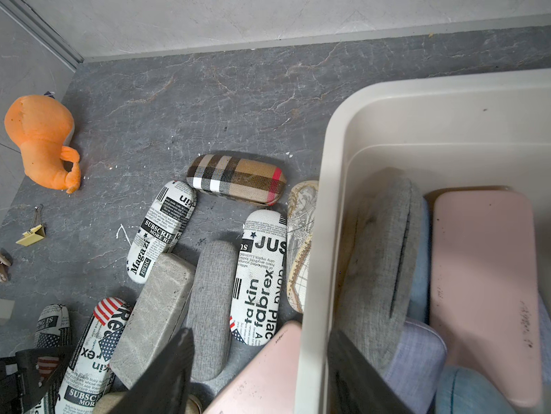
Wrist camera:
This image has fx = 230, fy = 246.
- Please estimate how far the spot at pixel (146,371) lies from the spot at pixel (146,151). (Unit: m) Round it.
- The spot at pixel (146,151) lies at a distance from the spot at pixel (146,371) of about 0.46 m.
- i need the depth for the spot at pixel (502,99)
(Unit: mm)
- The depth of the spot at pixel (502,99) is 155 mm.
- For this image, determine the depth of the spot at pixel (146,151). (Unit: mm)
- The spot at pixel (146,151) sits 445 mm from the camera.
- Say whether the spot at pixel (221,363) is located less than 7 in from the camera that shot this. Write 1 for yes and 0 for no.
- 0
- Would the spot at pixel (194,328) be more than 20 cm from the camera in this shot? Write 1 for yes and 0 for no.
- 1
